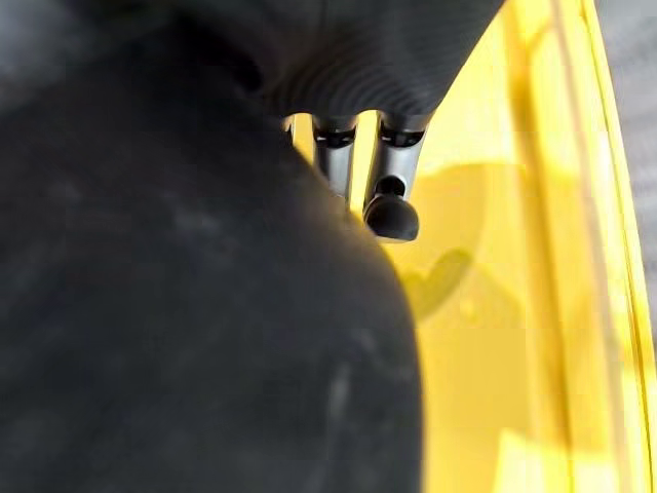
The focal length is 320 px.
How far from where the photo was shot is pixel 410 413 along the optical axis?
67 millimetres

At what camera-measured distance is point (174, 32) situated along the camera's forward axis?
0.048 m

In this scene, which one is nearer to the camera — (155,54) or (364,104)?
(155,54)

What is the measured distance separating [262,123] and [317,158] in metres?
0.056

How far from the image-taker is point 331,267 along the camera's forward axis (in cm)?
6.8

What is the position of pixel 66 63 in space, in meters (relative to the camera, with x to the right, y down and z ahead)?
(-0.033, -0.027, 0.043)

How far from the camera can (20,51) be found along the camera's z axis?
0.135 ft

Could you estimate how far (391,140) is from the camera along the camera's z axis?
0.102m

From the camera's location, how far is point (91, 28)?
1.69 inches

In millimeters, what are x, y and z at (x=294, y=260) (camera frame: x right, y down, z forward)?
(-3, 0, 58)

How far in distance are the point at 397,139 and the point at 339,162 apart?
0.022 meters

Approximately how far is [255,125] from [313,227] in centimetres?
2.3

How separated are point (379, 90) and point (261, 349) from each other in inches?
2.38

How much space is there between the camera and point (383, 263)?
0.081 meters

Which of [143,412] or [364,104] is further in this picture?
[364,104]

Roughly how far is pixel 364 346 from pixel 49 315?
53 millimetres

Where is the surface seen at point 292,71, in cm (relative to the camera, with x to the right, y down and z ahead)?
(-0.4, -3.7, 6.2)

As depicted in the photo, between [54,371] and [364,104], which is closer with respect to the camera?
[54,371]

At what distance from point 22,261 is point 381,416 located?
0.212 ft

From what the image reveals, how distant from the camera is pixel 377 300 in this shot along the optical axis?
0.237ft

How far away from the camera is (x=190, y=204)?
51 millimetres
